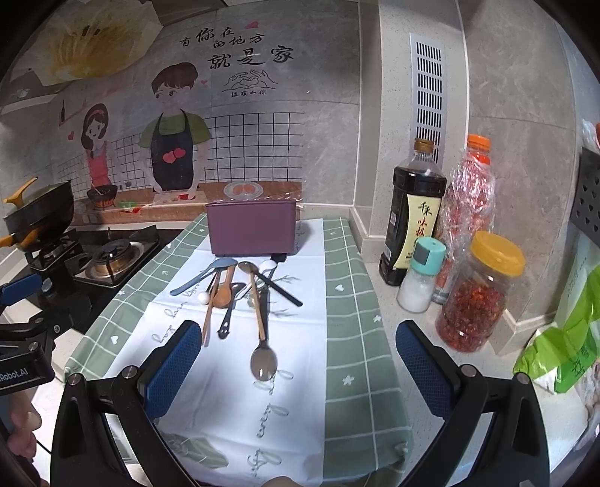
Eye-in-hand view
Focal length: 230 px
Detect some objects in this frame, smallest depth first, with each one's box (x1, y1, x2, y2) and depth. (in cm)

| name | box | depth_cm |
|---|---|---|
| green tablecloth | [65, 214, 412, 486] | 15.6 |
| jar with yellow lid | [436, 231, 526, 352] | 23.2 |
| metal spoon | [250, 287, 278, 382] | 26.3 |
| bottle with orange cap | [432, 134, 495, 304] | 26.4 |
| dark soy sauce bottle | [379, 138, 447, 286] | 30.9 |
| salt shaker | [396, 237, 446, 313] | 33.0 |
| metal spoon | [198, 271, 216, 305] | 35.1 |
| wooden spoon | [213, 265, 236, 309] | 35.7 |
| metal spoon | [238, 261, 303, 307] | 44.3 |
| blue spoon | [170, 257, 238, 296] | 44.8 |
| metal spoon | [236, 259, 278, 300] | 45.2 |
| purple storage box | [206, 200, 296, 257] | 45.4 |

